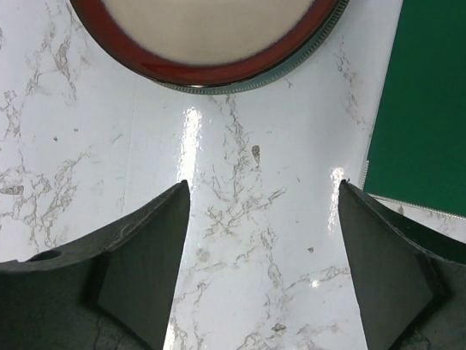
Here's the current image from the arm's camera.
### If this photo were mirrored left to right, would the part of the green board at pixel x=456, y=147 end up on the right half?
no

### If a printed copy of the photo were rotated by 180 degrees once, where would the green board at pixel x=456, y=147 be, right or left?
left

